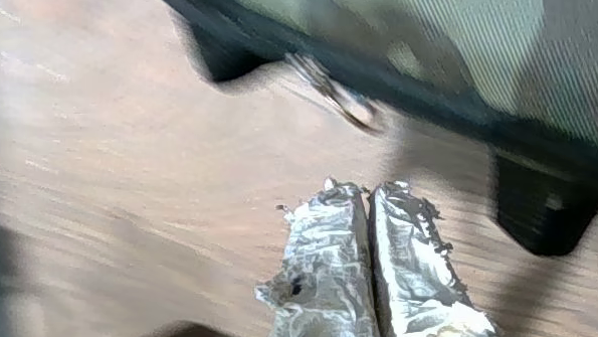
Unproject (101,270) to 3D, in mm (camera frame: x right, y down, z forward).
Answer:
(-170, 88, 553)

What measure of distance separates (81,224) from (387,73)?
1.326 ft

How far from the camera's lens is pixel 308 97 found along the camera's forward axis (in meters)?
0.421

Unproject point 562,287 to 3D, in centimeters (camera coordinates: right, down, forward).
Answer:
(15.4, 7.0, 37.1)

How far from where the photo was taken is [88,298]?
57.2cm

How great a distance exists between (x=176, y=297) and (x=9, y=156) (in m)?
0.197

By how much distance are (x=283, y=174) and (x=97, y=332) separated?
10.40 inches

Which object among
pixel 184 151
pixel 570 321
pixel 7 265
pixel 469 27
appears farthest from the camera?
pixel 7 265

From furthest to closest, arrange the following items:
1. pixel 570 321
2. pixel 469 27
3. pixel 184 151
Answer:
pixel 184 151, pixel 570 321, pixel 469 27

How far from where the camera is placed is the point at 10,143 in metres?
0.565

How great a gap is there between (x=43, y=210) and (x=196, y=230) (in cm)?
16.5

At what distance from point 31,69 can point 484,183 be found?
36.6 cm

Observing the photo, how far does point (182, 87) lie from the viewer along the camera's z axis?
1.526ft

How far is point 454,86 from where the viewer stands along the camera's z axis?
0.205 m

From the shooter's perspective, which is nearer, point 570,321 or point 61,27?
point 570,321

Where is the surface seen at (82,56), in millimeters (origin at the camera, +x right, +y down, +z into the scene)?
(-163, -82, 502)

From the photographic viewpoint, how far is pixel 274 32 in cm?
23.0

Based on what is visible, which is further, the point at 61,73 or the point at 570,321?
the point at 61,73

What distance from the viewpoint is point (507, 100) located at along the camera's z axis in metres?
0.198

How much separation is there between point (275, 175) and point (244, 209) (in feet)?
0.127

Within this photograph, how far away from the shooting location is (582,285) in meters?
0.365

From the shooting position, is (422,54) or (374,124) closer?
(422,54)

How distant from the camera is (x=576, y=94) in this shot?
0.618 feet
